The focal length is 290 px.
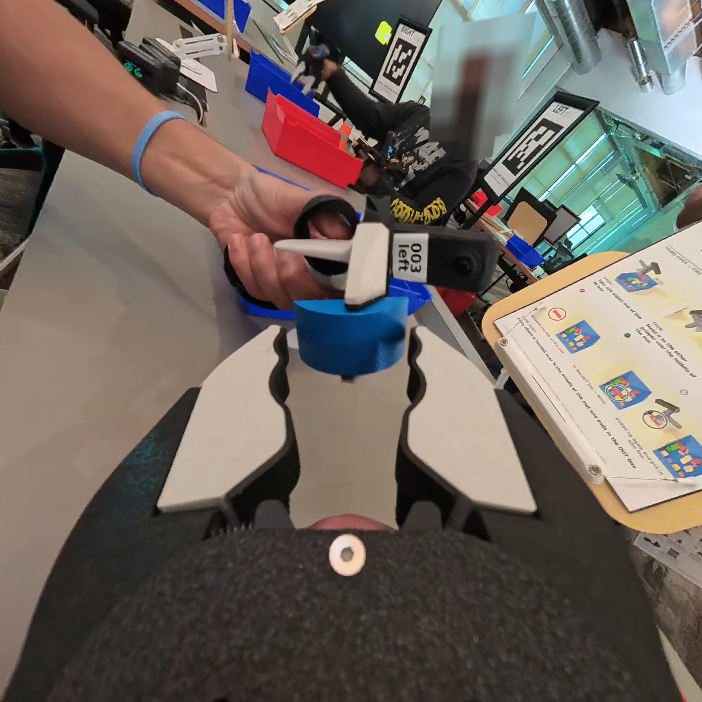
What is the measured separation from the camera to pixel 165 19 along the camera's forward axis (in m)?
1.108

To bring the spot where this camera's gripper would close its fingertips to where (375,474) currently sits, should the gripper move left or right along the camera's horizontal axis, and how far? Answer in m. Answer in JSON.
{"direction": "right", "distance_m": 0.029}

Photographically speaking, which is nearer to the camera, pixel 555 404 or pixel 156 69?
pixel 555 404

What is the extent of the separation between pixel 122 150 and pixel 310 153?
2.485ft

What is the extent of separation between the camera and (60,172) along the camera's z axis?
356mm

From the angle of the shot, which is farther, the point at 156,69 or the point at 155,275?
the point at 156,69

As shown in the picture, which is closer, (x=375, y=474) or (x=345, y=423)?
(x=375, y=474)

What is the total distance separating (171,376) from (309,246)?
0.213 meters

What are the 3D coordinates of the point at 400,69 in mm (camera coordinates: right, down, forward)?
(236, -1342, 1405)

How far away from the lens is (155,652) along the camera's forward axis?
39 mm

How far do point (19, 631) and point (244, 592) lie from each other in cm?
22.1

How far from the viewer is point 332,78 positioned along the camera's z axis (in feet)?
3.631

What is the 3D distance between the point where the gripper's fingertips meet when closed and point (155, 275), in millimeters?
308

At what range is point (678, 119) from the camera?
368.7 centimetres

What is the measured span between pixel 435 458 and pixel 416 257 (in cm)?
20.4

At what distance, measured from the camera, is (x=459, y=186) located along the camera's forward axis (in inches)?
46.57

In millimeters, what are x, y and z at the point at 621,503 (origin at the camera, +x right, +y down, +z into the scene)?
(311, 175, 339)

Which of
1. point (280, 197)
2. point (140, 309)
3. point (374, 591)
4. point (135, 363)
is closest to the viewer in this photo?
point (374, 591)

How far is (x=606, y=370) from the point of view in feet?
1.283

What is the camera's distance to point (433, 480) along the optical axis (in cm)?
6.6

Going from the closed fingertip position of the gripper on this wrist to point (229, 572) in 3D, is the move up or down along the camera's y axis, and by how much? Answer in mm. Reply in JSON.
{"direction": "down", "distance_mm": 45}

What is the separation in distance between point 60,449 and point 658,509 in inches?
22.19

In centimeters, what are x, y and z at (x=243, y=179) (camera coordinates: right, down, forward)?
(-8.0, -12.8, 22.0)

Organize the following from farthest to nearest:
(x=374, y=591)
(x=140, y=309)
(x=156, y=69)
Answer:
(x=156, y=69), (x=140, y=309), (x=374, y=591)

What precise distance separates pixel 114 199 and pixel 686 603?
330.6 centimetres

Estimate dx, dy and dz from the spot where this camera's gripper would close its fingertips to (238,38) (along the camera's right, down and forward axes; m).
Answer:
(-0.500, -1.380, 1.165)

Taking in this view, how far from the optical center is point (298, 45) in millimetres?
2826
